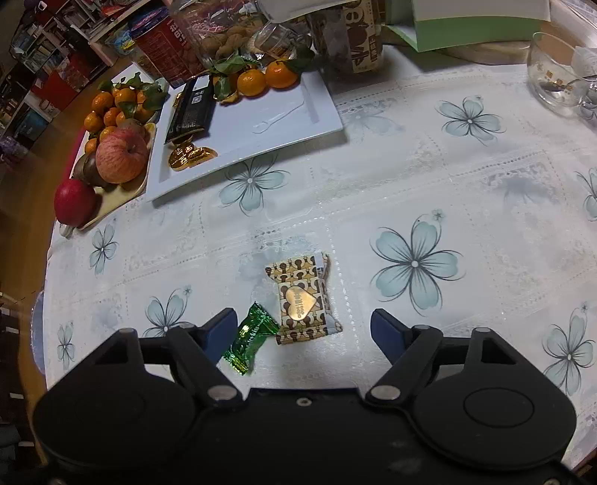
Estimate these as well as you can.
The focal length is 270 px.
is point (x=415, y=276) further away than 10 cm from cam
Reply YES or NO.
YES.
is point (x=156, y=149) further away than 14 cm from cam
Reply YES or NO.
YES.
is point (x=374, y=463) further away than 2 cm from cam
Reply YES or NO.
YES.
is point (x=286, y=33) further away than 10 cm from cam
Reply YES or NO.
YES.
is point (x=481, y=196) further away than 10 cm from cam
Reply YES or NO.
YES.
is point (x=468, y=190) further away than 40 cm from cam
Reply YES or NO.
NO.
